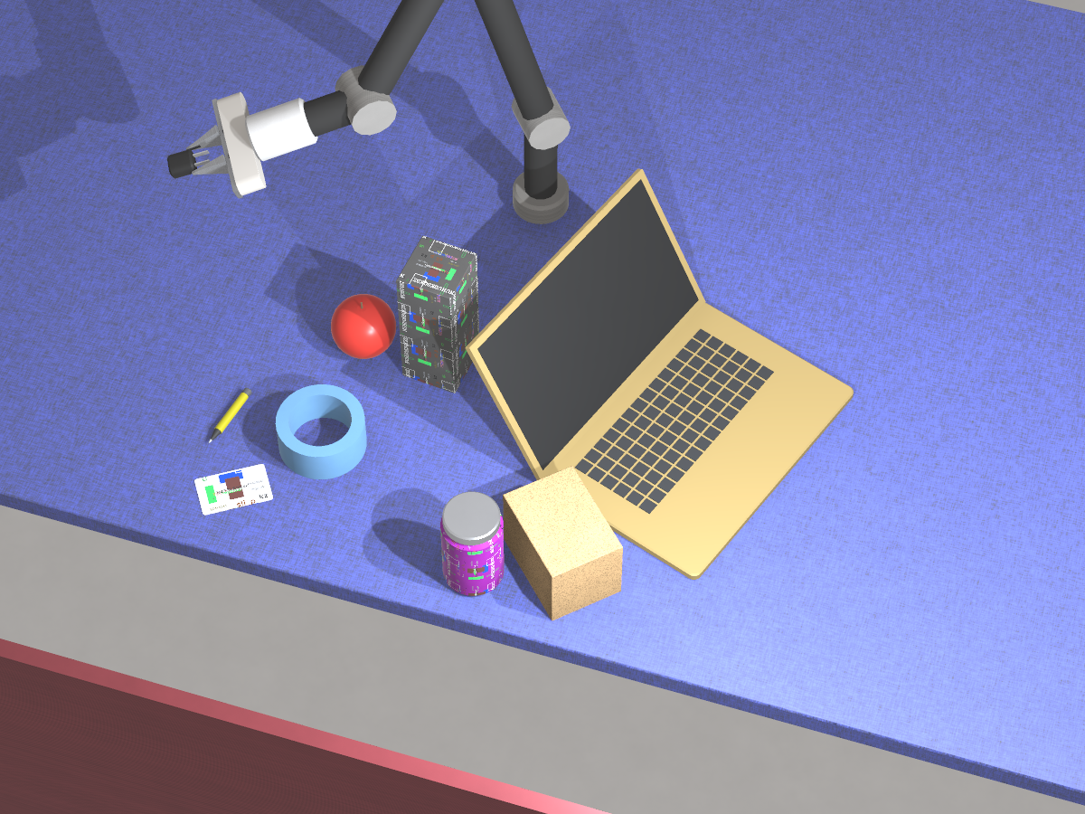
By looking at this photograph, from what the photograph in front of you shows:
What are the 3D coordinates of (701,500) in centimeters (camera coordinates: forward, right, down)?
(328.5, 19.0, 11.2)

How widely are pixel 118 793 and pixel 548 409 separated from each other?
2.227 feet

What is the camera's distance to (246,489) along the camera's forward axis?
3.308m

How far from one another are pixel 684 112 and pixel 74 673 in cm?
122.8

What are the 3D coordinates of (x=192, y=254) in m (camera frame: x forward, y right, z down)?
(3.520, -0.449, -0.195)

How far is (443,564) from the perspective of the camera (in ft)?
10.516

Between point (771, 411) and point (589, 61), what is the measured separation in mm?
630

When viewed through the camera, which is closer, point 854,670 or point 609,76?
point 854,670

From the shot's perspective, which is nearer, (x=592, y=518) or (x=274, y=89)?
(x=592, y=518)

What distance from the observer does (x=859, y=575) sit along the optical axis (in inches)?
127.47

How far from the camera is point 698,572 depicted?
3.226 m

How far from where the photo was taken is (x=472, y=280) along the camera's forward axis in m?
3.298

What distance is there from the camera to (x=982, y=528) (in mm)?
3276

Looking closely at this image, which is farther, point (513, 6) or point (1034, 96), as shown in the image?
point (1034, 96)

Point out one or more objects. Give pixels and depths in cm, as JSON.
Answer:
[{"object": "card", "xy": [233, 489], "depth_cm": 330.8}, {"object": "laptop", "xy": [650, 386], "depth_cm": 338.2}]

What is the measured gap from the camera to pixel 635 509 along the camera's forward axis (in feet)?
10.753

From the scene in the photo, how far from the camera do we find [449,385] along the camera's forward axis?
3.382 meters

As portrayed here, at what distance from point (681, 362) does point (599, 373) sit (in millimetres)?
120
